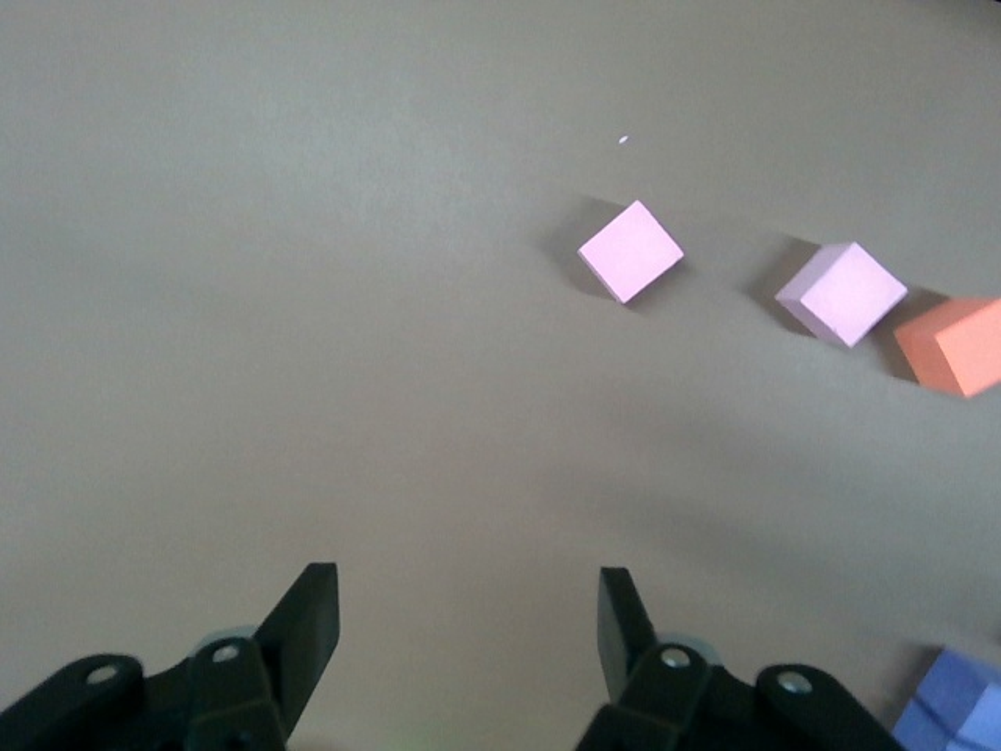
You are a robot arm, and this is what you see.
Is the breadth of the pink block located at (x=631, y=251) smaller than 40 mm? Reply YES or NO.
NO

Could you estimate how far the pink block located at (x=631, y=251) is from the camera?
501 mm

